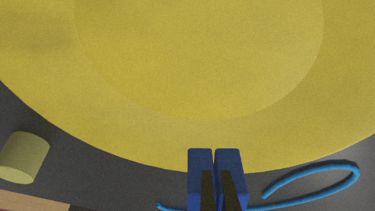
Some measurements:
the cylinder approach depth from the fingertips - 3.8 inches
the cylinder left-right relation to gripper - left
